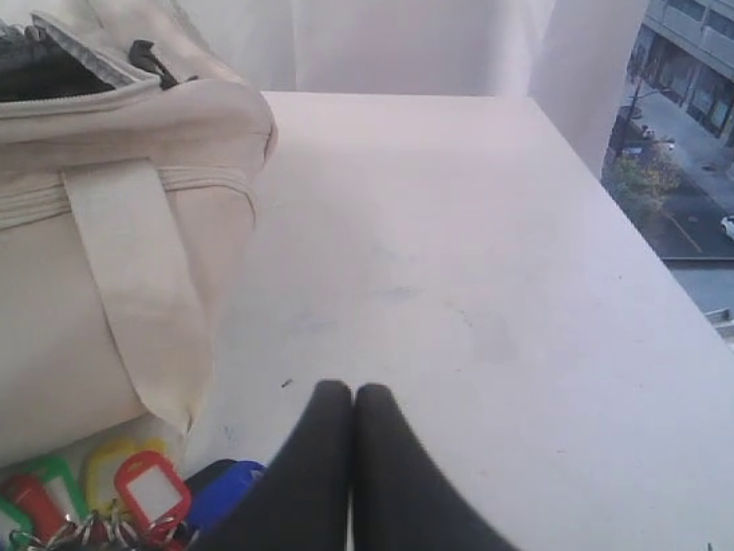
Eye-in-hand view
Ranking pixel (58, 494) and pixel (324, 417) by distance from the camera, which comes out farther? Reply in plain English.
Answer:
I'd go with pixel (58, 494).
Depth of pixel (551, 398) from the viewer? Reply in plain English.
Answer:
I'd estimate 0.361 meters.
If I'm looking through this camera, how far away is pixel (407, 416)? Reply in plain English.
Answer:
Roughly 0.343 meters.
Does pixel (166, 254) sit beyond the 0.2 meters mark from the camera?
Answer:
Yes.
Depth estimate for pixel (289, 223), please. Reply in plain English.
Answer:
Around 0.490 meters.
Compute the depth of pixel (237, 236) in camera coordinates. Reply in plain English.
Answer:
Looks like 0.310 meters.
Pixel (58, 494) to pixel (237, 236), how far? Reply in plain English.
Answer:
They're about 0.134 meters apart.
